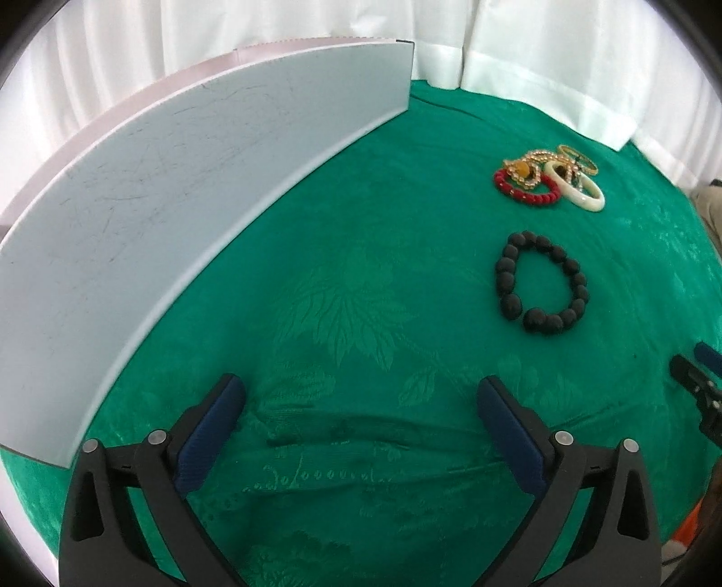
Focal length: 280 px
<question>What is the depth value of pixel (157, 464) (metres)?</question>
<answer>Roughly 0.05 metres</answer>
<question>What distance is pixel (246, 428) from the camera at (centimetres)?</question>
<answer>Roughly 9 centimetres</answer>
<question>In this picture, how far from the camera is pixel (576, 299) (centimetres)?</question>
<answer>Roughly 13 centimetres</answer>
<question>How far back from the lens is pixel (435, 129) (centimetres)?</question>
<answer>Roughly 26 centimetres</answer>
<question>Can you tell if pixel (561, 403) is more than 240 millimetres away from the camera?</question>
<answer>No</answer>
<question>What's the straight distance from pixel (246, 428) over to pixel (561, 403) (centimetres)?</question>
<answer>Roughly 14 centimetres</answer>
